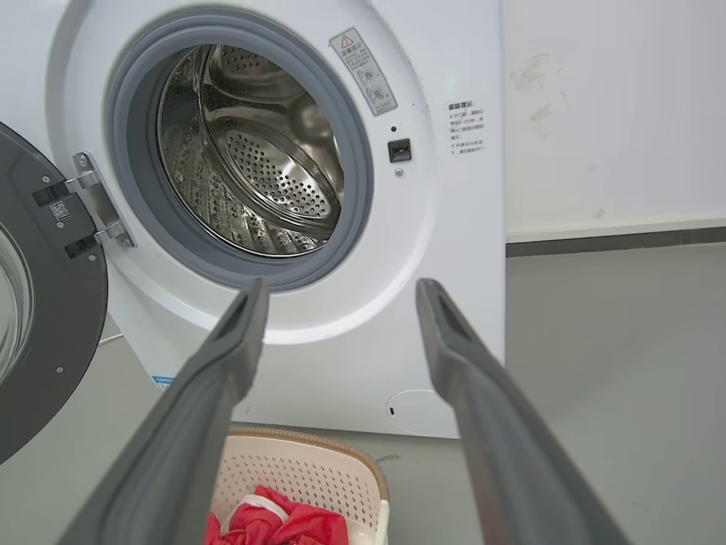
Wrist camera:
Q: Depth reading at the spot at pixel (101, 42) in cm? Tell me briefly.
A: Roughly 38.1 cm.
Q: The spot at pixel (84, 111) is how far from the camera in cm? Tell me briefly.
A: Roughly 43.3 cm from the viewpoint.
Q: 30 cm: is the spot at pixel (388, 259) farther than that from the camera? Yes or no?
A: yes
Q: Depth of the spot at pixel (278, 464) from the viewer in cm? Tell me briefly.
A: Roughly 54.7 cm.
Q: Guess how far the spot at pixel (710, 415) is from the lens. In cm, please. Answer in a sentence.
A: It's 59.6 cm away.
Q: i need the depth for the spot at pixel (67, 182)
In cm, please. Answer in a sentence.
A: I'd say 44.6 cm.
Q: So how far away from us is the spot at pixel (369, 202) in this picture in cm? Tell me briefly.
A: 43.8 cm or so.
